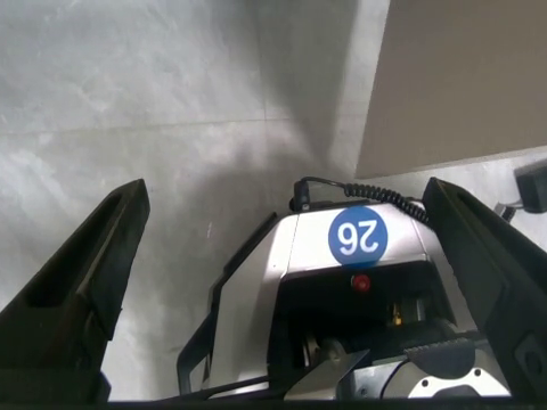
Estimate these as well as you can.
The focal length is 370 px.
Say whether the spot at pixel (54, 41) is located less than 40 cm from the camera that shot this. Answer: Nope
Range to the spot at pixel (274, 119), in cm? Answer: 79 cm
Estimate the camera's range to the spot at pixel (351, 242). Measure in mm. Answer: 554 mm
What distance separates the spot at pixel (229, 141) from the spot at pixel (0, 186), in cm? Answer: 45 cm
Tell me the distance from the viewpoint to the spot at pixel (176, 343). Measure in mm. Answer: 752 mm
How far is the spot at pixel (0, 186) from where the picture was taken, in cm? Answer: 68 cm
